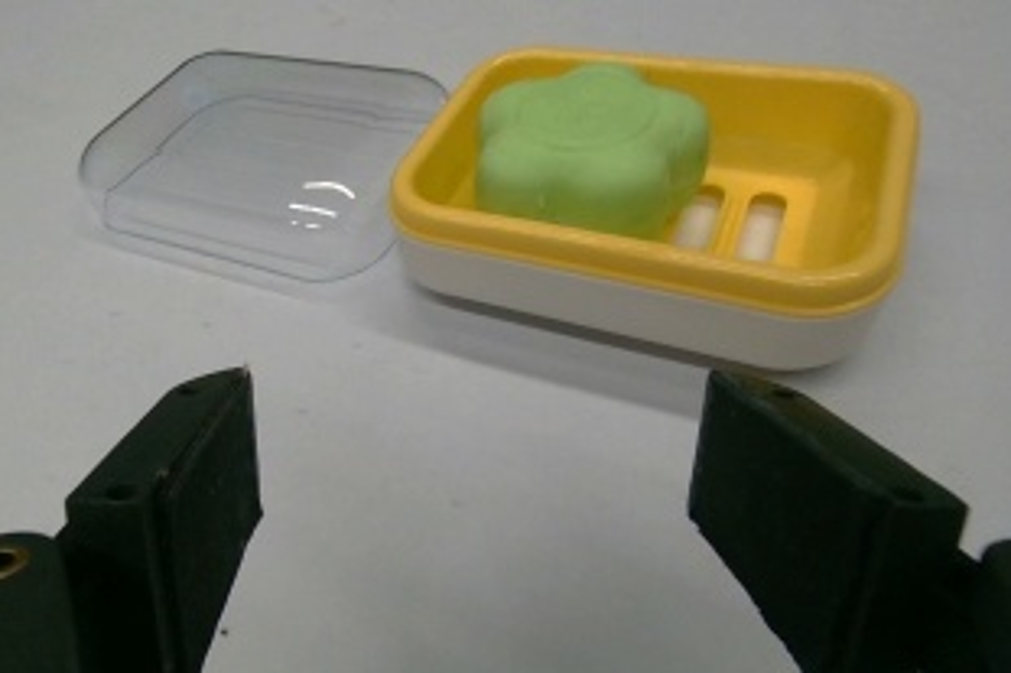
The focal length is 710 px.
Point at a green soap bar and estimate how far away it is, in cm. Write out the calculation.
Position in the image: (596, 138)
Edge pixels: (483, 126), (704, 164)
Span in pixels = sqrt((704 - 483)**2 + (164 - 126)**2) = 224 px
Actual span ~ 6.1 cm
Distance from the camera = focal length * actual span / span in pixels = 710 * 6.1 / 224 = 19.3 cm
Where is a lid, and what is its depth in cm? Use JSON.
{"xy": [235, 170], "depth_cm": 28.4}
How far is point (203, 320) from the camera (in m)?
0.233
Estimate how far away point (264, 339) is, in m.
0.223
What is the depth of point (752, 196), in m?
0.213
